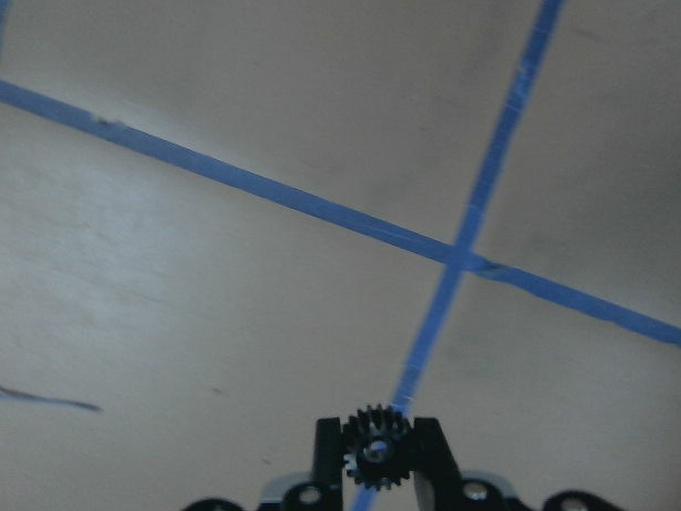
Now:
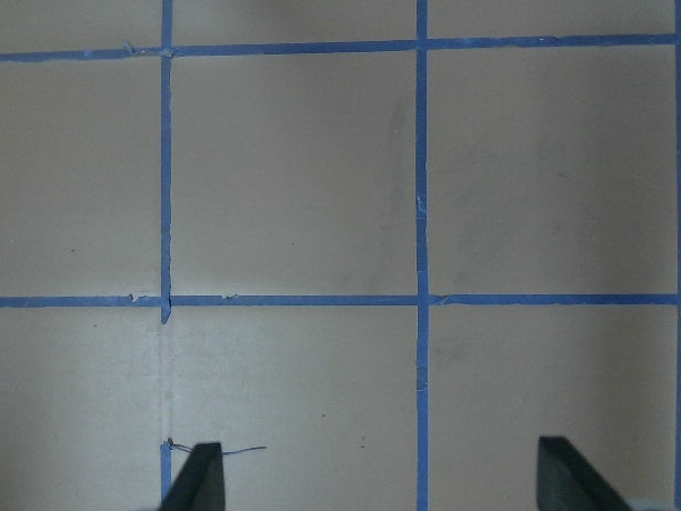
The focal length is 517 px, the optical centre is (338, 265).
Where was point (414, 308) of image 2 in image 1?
[439, 267]
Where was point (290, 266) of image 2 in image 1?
[241, 107]
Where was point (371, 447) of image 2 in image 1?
[277, 465]
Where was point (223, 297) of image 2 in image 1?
[95, 118]
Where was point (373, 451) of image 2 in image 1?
[278, 472]
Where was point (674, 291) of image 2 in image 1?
out of view
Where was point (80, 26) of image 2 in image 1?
out of view
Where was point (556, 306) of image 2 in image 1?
[671, 346]
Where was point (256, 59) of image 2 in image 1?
out of view
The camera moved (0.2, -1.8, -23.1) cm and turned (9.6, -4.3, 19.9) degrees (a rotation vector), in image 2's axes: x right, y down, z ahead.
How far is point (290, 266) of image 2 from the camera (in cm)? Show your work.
Match in image 1: (241, 107)
Lens distortion: small
Without the rotation = (241, 107) rotated by (-9.6, 4.3, -19.9) degrees = (251, 231)
Parallax in x = 251 - 290 = -39 px
Pixels from centre = 251 - 338 = -87 px
Depth = (focal length * move right - pixels from centre * move ahead) / parallax = (517 * 0.2 - (-87) * (-23.1)) / (-39) = (103.4 - 2009.7) / (-39) = -1906.3 / (-39) = 48.9 cm
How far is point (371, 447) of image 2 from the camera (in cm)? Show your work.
Match in image 1: (277, 465)
Lens distortion: small
Without the rotation = (277, 465) rotated by (-9.6, 4.3, -19.9) degrees = (405, 574)
Parallax in y = 574 - 447 = 127 px
Pixels from centre = 574 - 265 = 309 px
Depth = (focal length * move down - pixels from centre * move ahead) / parallax = (517 * (-1.8) - 309 * (-23.1)) / 127 = (-930.6 - (-7137.9)) / 127 = 6207.3 / 127 = 48.9 cm
